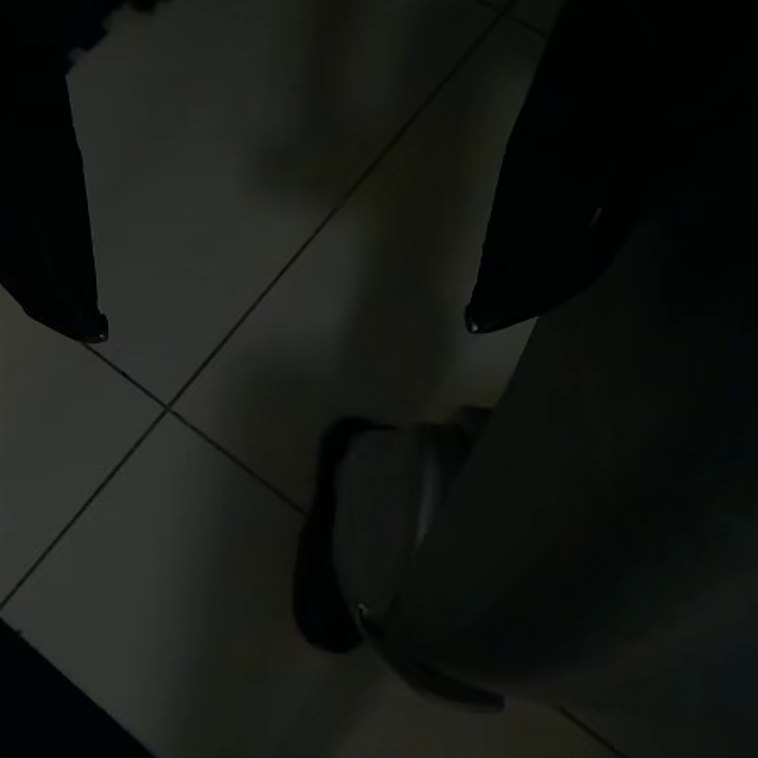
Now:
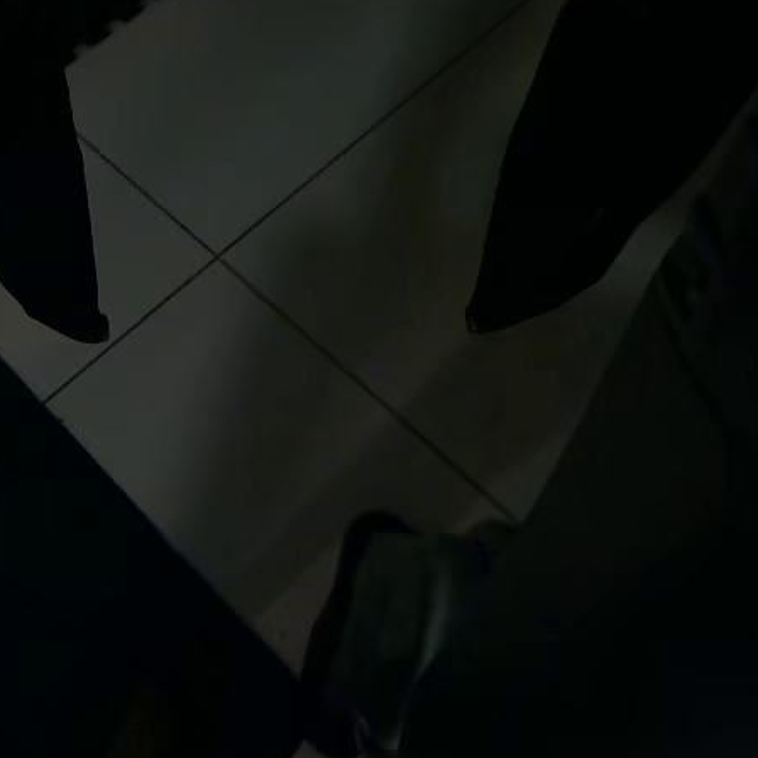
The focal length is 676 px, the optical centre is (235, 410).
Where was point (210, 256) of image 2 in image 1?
[160, 408]
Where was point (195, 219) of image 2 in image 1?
[136, 362]
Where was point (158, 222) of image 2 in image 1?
[94, 370]
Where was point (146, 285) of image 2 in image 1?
[92, 450]
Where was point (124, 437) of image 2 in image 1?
[94, 641]
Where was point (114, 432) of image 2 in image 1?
[81, 636]
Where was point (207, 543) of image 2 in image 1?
[203, 756]
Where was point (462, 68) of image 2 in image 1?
[410, 145]
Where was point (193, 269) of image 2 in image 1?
[143, 426]
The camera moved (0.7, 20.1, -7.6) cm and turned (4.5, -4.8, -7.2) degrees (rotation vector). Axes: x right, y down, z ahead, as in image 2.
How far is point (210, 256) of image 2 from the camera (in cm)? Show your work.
Same point in image 1: (160, 408)
Lens distortion: small
Without the rotation = (160, 408) rotated by (-4.5, 4.8, 7.2) degrees = (214, 455)
Disparity in y = 455 - 256 = 199 px
Pixels from centre = 455 - 410 = 45 px
Depth = (focal length × move down - pixels from centre × move ahead) / disparity = (676 × 20.1 - 45 × (-7.6)) / 199 = (13587.6 - (-342)) / 199 = 13929.6 / 199 = 70.0 cm
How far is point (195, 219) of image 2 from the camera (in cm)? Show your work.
Same point in image 1: (136, 362)
Lens distortion: small
Without the rotation = (136, 362) rotated by (-4.5, 4.8, 7.2) degrees = (197, 407)
Disparity in y = 407 - 219 = 188 px
Pixels from centre = 407 - 410 = -3 px
Depth = (focal length × move down - pixels from centre × move ahead) / disparity = (676 × 20.1 - (-3) × (-7.6)) / 188 = (13587.6 - 22.8) / 188 = 13564.8 / 188 = 72.2 cm
